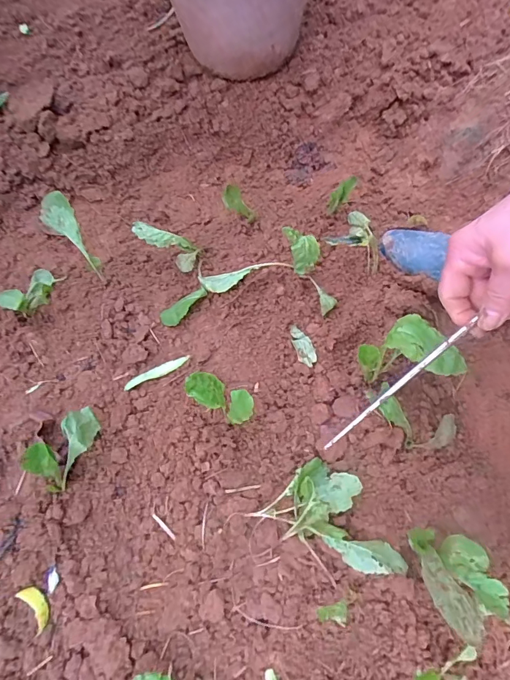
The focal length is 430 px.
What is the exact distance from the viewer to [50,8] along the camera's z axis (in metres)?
1.16

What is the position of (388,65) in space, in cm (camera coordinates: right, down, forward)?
(26.5, -54.4, 84.5)

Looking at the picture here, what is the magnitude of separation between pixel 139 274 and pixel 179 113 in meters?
0.41

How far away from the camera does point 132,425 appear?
0.61 metres

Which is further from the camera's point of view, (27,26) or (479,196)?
(27,26)

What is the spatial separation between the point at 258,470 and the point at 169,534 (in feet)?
0.46

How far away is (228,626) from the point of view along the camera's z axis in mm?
495

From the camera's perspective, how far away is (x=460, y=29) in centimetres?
88.0

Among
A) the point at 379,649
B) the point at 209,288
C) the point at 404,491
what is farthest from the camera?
the point at 209,288

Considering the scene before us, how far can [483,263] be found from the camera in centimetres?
28.2

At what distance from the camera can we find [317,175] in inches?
34.99

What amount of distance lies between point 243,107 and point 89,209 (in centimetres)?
39.8

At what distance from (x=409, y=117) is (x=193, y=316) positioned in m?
0.59

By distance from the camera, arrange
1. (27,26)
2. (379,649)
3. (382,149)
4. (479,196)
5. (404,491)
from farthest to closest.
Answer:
(27,26)
(382,149)
(479,196)
(404,491)
(379,649)

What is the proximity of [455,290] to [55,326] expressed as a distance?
650mm

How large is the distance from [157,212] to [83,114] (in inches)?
11.17

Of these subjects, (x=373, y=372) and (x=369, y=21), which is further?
(x=369, y=21)

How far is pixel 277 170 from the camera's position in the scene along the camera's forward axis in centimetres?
92.1

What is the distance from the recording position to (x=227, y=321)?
67.9 cm

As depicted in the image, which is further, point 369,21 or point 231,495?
point 369,21

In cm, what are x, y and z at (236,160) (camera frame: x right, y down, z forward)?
(-4.1, -39.6, 93.8)

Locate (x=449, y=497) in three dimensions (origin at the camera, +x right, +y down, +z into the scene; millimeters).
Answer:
(246, 200, 540)

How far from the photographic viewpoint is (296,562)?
1.683 feet
